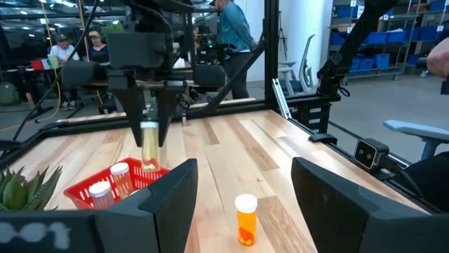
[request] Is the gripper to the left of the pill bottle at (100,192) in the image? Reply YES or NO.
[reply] NO
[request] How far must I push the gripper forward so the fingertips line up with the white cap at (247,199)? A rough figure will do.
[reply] The white cap at (247,199): 13 centimetres.
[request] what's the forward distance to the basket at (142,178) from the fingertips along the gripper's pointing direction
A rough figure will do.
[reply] I'd say 24 centimetres.
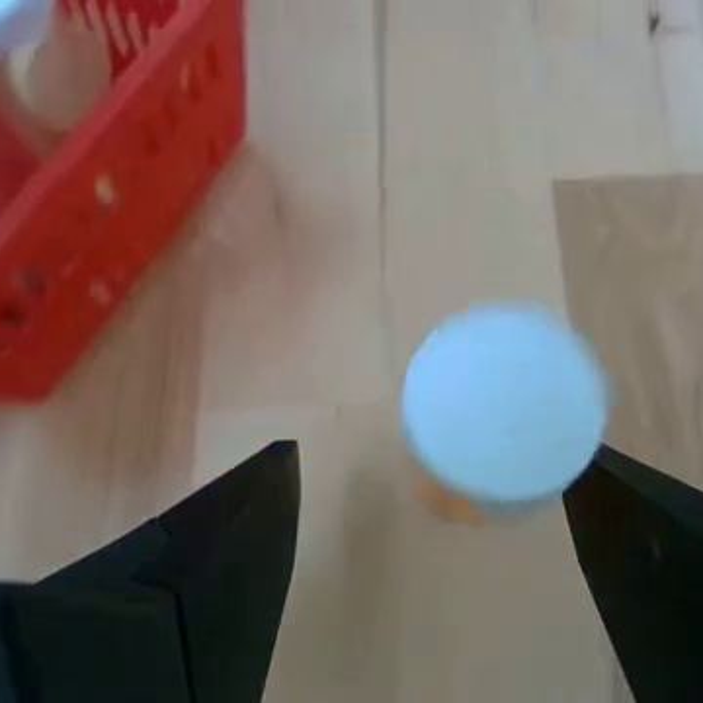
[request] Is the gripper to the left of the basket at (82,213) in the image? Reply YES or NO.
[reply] NO
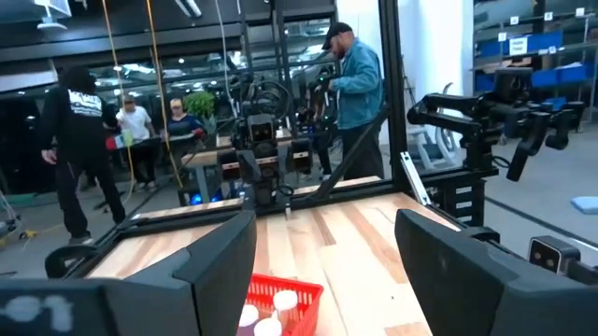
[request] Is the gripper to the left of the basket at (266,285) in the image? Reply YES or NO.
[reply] NO
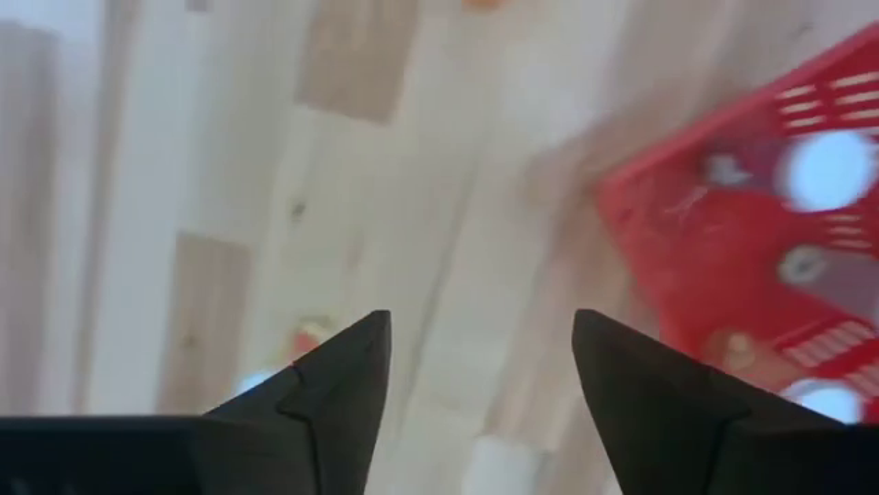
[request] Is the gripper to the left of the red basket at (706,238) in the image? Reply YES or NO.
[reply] YES
